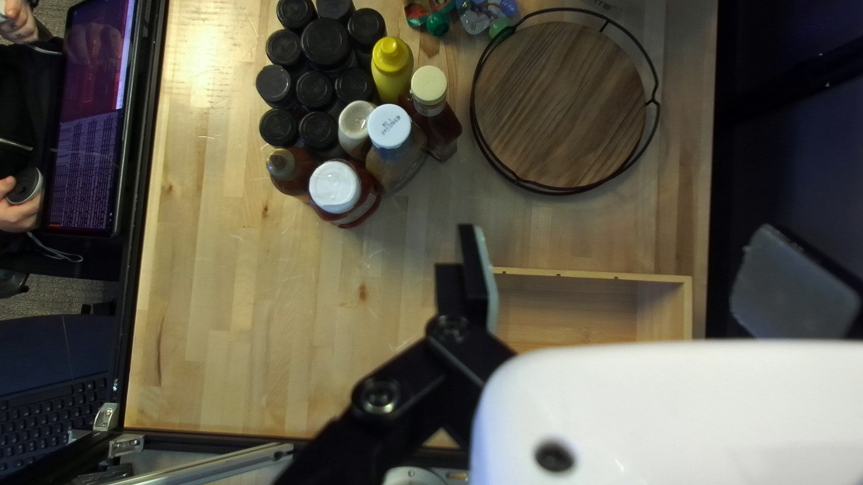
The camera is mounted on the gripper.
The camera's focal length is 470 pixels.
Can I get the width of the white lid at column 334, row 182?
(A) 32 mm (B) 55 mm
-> B
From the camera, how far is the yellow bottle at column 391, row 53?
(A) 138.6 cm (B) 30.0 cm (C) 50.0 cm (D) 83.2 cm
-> C
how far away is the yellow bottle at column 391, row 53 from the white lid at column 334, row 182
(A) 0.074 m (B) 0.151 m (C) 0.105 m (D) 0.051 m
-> B
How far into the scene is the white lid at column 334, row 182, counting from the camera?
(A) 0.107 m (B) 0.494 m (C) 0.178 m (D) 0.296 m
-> B
